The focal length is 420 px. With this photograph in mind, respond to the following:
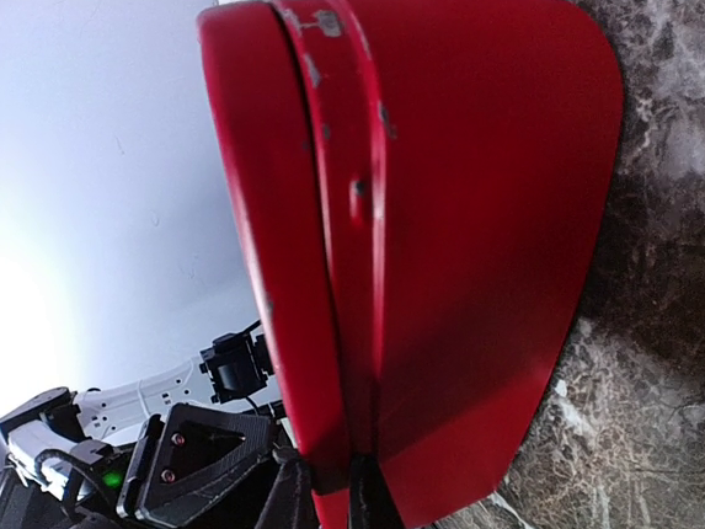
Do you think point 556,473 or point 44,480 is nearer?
point 556,473

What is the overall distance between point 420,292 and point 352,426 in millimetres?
35

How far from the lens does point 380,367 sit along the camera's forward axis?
0.249 feet

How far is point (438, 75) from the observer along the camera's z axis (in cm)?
5.4

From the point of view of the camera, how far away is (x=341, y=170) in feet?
0.182

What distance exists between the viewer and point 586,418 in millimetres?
99

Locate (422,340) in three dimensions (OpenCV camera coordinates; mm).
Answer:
(13, 14, 76)

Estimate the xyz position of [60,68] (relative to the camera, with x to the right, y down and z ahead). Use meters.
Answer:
(-0.503, -0.342, 0.554)

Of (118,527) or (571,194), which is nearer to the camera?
(571,194)

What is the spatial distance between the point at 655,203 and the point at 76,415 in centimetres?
59.6

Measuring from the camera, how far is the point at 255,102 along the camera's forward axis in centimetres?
5.0

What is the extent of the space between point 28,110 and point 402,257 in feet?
2.613

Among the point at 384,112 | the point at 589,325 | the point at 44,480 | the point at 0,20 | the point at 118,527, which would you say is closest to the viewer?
the point at 384,112

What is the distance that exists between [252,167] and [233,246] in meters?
0.720

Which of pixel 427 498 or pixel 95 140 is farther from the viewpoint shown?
pixel 95 140

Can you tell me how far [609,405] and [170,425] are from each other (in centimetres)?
19.6

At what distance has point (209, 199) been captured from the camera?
2.314 feet

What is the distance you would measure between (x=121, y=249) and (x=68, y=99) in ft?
0.948

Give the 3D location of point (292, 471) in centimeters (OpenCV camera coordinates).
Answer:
(-1.2, 4.4, 8.1)

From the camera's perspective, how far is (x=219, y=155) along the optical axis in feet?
2.265

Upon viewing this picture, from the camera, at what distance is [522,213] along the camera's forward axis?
69mm

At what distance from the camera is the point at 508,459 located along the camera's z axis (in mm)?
135

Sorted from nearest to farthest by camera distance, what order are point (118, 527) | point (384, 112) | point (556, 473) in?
point (384, 112), point (556, 473), point (118, 527)
